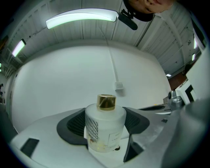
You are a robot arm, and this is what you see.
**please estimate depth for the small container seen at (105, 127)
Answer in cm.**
roughly 5.1cm

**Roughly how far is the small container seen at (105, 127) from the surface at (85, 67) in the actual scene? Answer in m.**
roughly 0.651m

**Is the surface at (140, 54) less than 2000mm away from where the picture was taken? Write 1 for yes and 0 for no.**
1

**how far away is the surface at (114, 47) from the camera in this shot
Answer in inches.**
roughly 35.5in

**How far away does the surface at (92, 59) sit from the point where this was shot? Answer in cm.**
roughly 65.9cm

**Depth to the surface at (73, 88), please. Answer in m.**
roughly 0.473m

